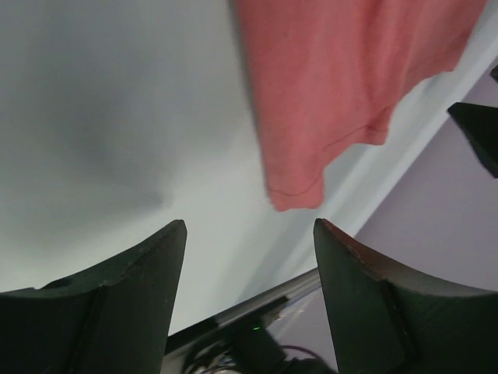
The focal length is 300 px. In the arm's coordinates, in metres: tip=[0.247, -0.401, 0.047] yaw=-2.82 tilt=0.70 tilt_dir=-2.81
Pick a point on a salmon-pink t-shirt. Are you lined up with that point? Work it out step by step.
Salmon-pink t-shirt: at (334, 64)
Where the gripper would land if it went straight down: (208, 186)
Error right in the image ≈ 0.088 m
Error up in the image ≈ 0.041 m
Image right, in the arm's axes = (cos(yaw), sin(yaw)) = (cos(-2.82), sin(-2.82)) = (-0.949, -0.316)
Image up, in the arm's axes = (-sin(yaw), cos(yaw)) = (0.316, -0.949)
Move = error right × image right + error up × image up = 0.088 × (-0.949, -0.316) + 0.041 × (0.316, -0.949) = (-0.071, -0.067) m
New position = tip + move = (0.247, -0.401) + (-0.071, -0.067) = (0.176, -0.468) m
Distance to move = √((-0.071)² + (-0.067)²) = 0.098 m
Lined up (within 0.02 m)? 0.098 ≥ 0.02, so no
